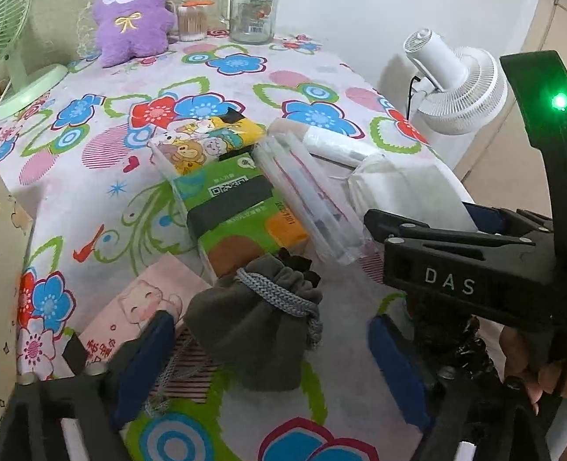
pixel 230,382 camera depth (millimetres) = 113
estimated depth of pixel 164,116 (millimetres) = 227
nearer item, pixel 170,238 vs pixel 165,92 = pixel 170,238
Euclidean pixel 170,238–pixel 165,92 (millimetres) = 203
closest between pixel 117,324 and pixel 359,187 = pixel 117,324
